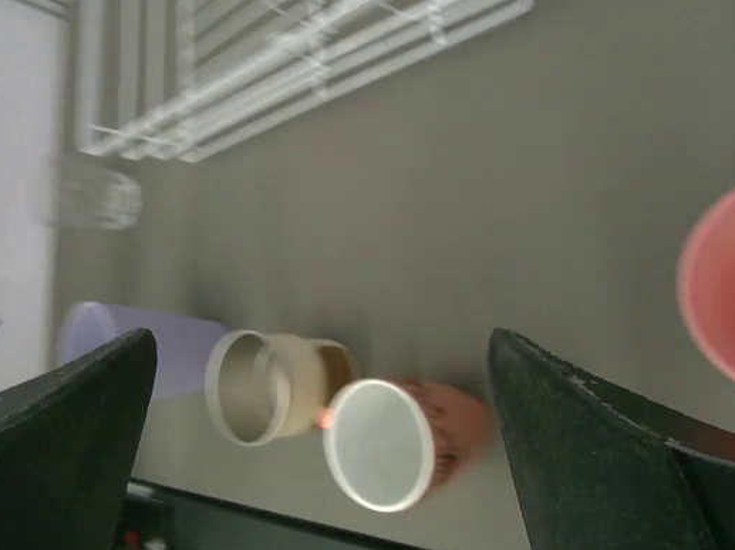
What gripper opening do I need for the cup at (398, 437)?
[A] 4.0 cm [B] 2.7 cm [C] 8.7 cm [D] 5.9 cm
[C]
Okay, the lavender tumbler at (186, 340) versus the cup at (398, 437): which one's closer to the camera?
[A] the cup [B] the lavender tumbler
[A]
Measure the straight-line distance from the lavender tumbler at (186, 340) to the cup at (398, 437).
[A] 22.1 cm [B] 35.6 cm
[A]
